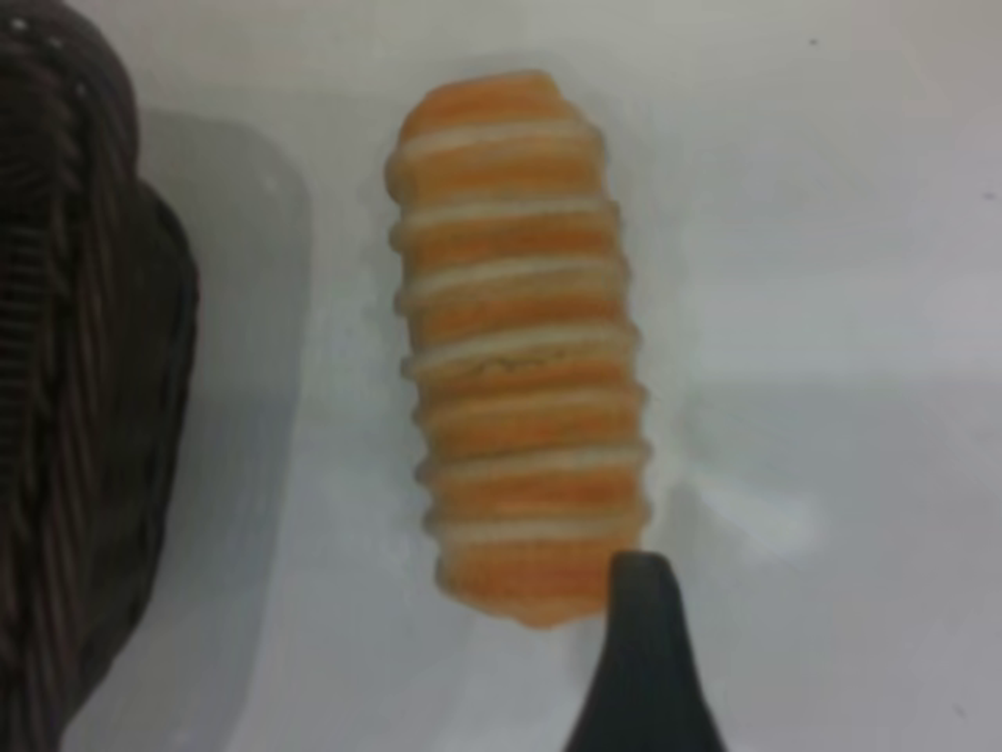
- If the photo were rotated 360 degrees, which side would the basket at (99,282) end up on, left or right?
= left
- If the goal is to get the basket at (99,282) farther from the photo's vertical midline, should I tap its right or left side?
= right
